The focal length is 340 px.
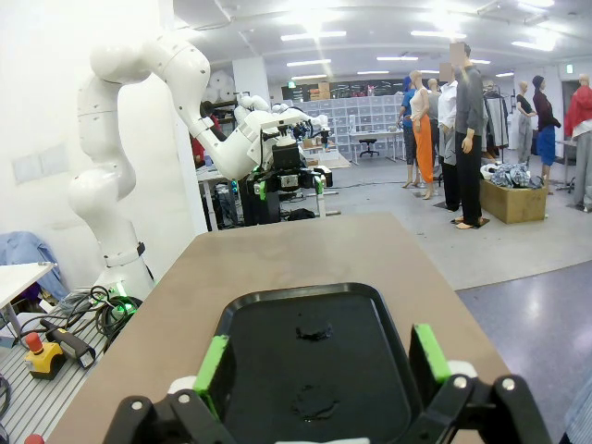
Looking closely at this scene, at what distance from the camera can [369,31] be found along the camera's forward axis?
455.0 cm

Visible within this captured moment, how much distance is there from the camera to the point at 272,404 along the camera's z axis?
0.341 meters

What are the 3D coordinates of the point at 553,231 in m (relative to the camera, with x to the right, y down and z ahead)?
(2.526, -0.008, 2.541)

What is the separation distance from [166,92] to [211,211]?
1.602 metres

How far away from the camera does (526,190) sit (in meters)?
2.832

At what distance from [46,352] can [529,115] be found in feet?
18.902

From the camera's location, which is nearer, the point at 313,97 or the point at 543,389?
the point at 543,389

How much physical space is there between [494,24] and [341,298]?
5.566 meters

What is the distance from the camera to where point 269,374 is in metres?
0.391

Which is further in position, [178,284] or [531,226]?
[531,226]

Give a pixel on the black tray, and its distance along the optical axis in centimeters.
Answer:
[304,297], 55.2 centimeters

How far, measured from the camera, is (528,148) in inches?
173.52

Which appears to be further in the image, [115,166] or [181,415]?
[115,166]

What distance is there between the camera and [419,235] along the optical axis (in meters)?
2.997

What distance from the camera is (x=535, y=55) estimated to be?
14.643ft

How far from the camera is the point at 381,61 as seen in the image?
5.261 m

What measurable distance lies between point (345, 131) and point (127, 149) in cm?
459.2

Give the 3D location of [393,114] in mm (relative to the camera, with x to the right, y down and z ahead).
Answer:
(1842, -2108, 5579)
